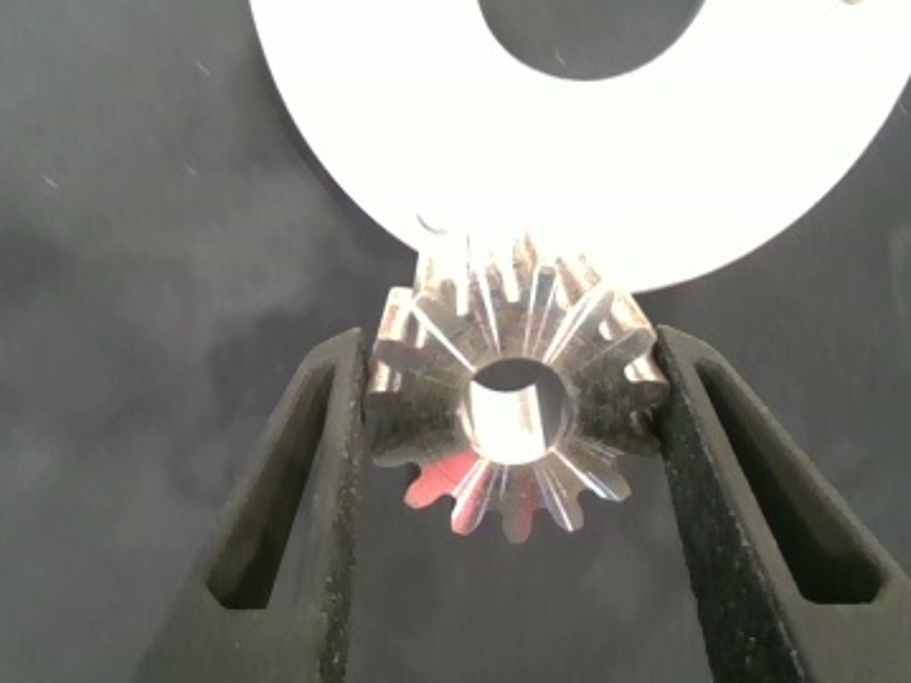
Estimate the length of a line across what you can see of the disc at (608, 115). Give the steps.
Real span ≈ 12.4 cm
Opposite edges: (290, 115), (886, 115)
Apparent span = 886 − 290 = 596 px
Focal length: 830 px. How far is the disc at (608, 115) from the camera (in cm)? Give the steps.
Distance from the camera = focal length × real span / apparent span = 830 × 12.4 / 596 = 17.3 cm
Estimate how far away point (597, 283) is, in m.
0.111
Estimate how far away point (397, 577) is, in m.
0.218
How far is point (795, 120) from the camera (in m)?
0.171
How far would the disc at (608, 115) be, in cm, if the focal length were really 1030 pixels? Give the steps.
Distance from the camera = focal length × real span / apparent span = 1030 × 12.4 / 596 = 21.4 cm
